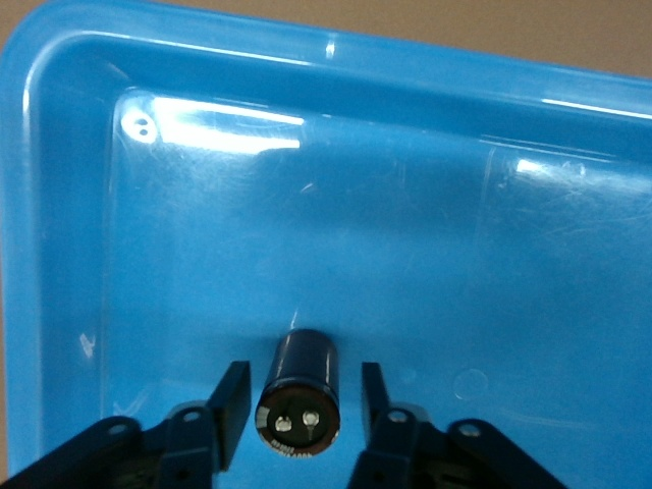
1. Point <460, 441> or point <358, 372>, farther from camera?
That would be point <358, 372>.
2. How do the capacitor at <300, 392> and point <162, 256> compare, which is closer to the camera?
Closer: the capacitor at <300, 392>
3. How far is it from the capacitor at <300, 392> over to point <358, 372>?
They're about 0.053 metres apart.
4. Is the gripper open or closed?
The gripper is open, with its two fingers apart.
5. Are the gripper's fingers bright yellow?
No, they are black.
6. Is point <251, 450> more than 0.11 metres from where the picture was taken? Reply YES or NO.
YES
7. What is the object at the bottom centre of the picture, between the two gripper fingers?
A black cylindrical capacitor
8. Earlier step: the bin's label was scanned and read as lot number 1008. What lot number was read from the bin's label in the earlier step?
The lot number was 1008.
